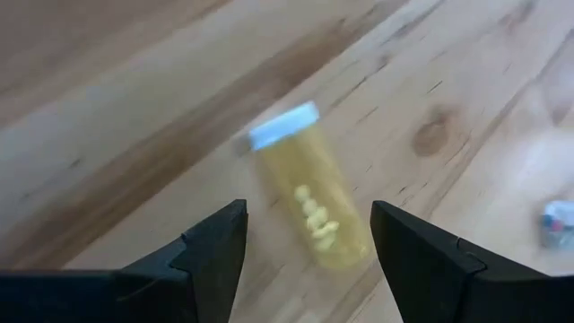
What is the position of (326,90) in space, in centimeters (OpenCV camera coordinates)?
(1.8, -3.5, 13.8)

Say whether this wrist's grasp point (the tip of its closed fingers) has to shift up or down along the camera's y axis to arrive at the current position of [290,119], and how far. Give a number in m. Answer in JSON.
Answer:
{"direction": "up", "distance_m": 0.038}

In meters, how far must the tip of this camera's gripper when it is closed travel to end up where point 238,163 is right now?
0.038

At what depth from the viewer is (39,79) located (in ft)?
0.317

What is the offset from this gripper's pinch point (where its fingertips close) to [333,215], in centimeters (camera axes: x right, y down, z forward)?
(1.0, 0.4, 2.2)

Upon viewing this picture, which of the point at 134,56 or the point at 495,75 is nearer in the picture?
the point at 134,56

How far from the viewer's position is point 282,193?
4.99 inches

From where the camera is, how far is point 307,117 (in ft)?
0.415

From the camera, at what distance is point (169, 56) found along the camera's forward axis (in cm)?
11.2

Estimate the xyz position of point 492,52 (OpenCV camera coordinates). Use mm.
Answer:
(132, -72, 186)

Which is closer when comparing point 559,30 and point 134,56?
point 134,56

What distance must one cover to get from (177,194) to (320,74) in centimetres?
8.3

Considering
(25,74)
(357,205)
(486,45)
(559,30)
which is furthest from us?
(559,30)

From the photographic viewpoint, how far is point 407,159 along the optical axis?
15.5cm

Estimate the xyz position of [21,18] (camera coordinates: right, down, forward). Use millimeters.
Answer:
(-89, -48, 96)

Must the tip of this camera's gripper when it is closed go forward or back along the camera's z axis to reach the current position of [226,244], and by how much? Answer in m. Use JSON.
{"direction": "back", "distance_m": 0.032}

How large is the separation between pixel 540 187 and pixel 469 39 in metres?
0.114

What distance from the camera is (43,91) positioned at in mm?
97

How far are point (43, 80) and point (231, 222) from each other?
0.268ft

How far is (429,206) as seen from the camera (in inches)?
6.27

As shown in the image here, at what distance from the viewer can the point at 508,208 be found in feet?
0.606

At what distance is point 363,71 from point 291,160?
6.2 centimetres

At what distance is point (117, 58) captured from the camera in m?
0.105

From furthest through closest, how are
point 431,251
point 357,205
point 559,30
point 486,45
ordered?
point 559,30 → point 486,45 → point 357,205 → point 431,251

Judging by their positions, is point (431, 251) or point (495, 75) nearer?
point (431, 251)

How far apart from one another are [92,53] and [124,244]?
2.73 inches

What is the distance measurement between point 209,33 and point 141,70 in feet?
0.101
